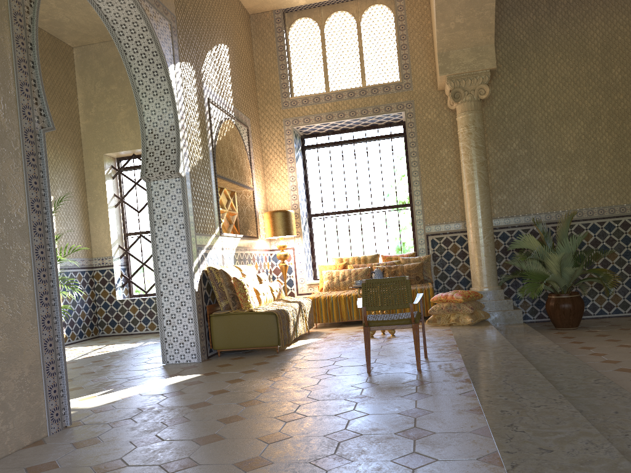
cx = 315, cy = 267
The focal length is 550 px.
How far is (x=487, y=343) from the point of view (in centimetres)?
842

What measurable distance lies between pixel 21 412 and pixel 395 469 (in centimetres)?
355

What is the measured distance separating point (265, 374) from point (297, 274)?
642cm

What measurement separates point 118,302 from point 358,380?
10.1 metres

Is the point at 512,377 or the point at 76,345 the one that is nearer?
the point at 512,377

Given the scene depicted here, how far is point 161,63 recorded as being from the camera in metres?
8.77

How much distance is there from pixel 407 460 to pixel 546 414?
1543 millimetres

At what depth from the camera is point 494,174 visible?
1291 cm

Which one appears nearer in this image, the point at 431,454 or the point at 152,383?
the point at 431,454

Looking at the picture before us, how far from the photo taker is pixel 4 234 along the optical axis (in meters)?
5.08

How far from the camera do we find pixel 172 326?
9.17m

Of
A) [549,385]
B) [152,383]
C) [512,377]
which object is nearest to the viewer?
[549,385]

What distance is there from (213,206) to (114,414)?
200 inches

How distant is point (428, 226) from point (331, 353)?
18.4 ft

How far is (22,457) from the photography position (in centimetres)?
480

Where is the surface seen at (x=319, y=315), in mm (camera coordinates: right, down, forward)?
(91, 1095, 12421)

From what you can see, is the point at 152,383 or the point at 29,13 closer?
the point at 29,13

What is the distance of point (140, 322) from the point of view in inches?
580

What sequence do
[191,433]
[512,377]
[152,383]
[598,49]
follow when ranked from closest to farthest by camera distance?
[191,433] → [512,377] → [152,383] → [598,49]

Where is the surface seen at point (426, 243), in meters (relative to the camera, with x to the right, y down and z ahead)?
(2.70, -0.57, 13.23)

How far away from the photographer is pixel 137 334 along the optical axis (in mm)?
14758

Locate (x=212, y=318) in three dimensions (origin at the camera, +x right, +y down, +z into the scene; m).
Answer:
(-1.79, 0.90, 9.44)

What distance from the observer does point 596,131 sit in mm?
12456
